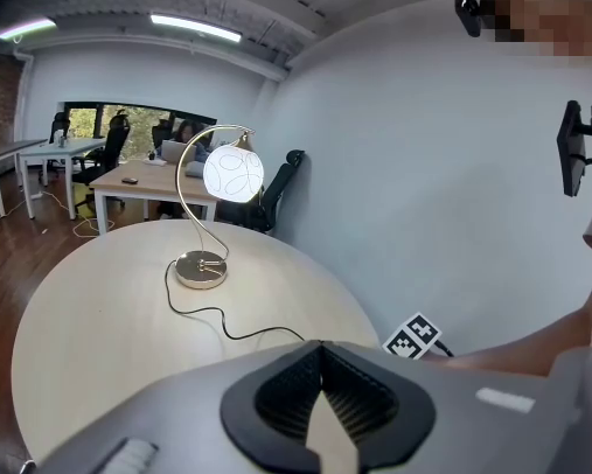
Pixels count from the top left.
### what is distance of the lit globe @ (x=232, y=174) to the camera
Give it in cm.
From the lens, the lit globe @ (x=232, y=174) is about 34.7 cm away.

### how far away is point (x=255, y=123) from the camera in this shot
Give it in cm.
Point (x=255, y=123) lies at roughly 306.1 cm from the camera.

### is point (x=413, y=224) closer than 100 cm to the camera
Yes.

### distance from camera to point (x=237, y=180) (cm)?
Point (x=237, y=180) appears at a camera distance of 35.4 cm.

### I want to know how far point (x=467, y=187) is from the camera. Give it in cm.
Measured from the camera, point (x=467, y=187) is 53.3 cm away.

